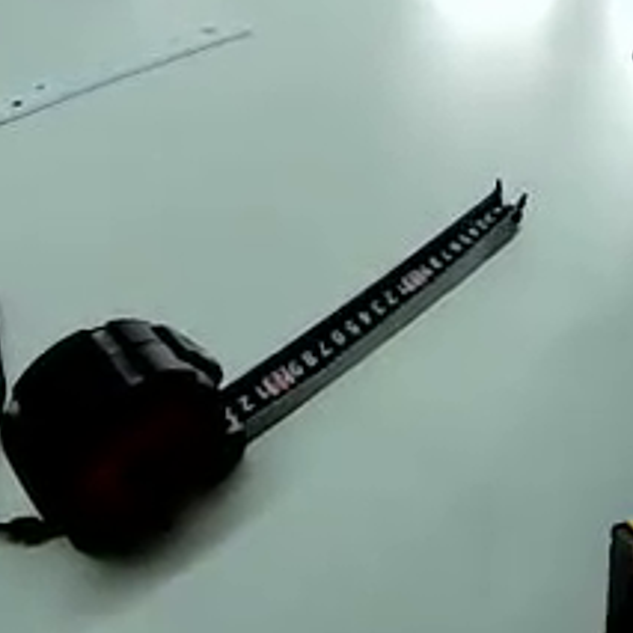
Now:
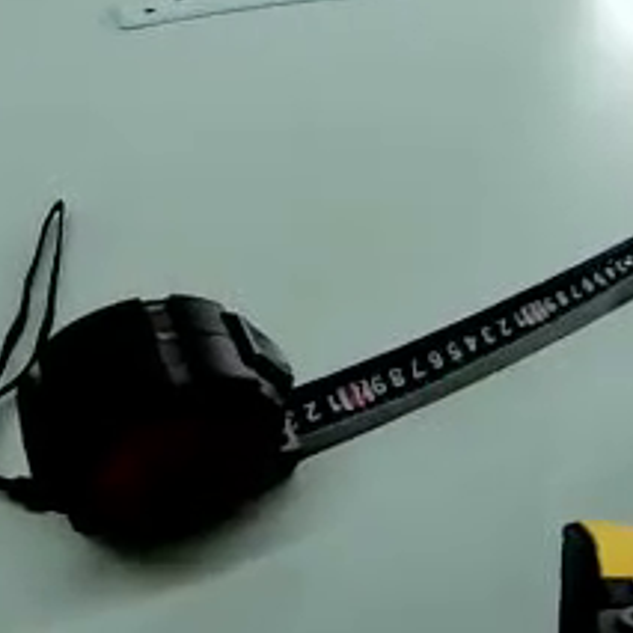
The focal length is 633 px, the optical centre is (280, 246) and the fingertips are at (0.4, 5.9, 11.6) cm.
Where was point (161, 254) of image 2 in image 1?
[84, 307]
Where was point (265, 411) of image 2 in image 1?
[209, 398]
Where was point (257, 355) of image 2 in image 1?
[189, 352]
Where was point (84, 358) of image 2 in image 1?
[51, 385]
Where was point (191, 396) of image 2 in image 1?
[146, 394]
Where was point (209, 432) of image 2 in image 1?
[167, 423]
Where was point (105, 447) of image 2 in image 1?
[85, 459]
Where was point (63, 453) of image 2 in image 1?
[49, 473]
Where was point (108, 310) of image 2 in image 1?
[60, 344]
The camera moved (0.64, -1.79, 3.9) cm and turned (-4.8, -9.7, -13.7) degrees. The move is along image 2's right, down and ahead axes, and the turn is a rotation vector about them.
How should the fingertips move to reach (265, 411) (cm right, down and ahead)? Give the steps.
In image 1: (209, 398)
Lens distortion: small
With the camera's turn undone = (209, 398) rotated by (4.8, 9.7, 13.7) degrees = (289, 334)
Disparity in y = 334 − 411 = -77 px
Pixels from centre = 334 − 246 = 88 px
Depth = (focal length × move down − pixels from centre × move ahead) / disparity = (633 × (-1.79) − 88 × 3.9) / (-77) = (-1133.07 − 343.2) / (-77) = -1476.27 / (-77) = 19.2 cm
Right of the camera = (x − centre x) × depth / focal length = (265 − 280) × 19.2 / 633 = -0.5 cm
Down from the camera = (y − centre y) × depth / focal length = (411 − 246) × 19.2 / 633 = 5.0 cm
From the fingertips = (right, down, depth) − fingertips = (-0.5, 5.0, 19.2) − (0.4, 5.9, 11.6) = (-0.9, -0.9, 7.6) cm
Between the fingers? no
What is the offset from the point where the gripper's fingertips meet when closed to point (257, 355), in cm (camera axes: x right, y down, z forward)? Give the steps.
In image 1: (189, 352)
Lens distortion: small
With the camera's turn undone = (189, 352) rotated by (4.8, 9.7, 13.7) degrees = (280, 286)
Disparity in y = 286 − 355 = -69 px
Pixels from centre = 286 − 246 = 40 px
Depth = (focal length × move down − pixels from centre × move ahead) / disparity = (633 × (-1.79) − 40 × 3.9) / (-69) = (-1133.07 − 156) / (-69) = -1289.07 / (-69) = 18.7 cm
Right of the camera = (x − centre x) × depth / focal length = (257 − 280) × 18.7 / 633 = -0.7 cm
Down from the camera = (y − centre y) × depth / focal length = (355 − 246) × 18.7 / 633 = 3.2 cm
From the fingertips = (right, down, depth) − fingertips = (-0.7, 3.2, 18.7) − (0.4, 5.9, 11.6) = (-1.1, -2.7, 7.1) cm
Between the fingers? no
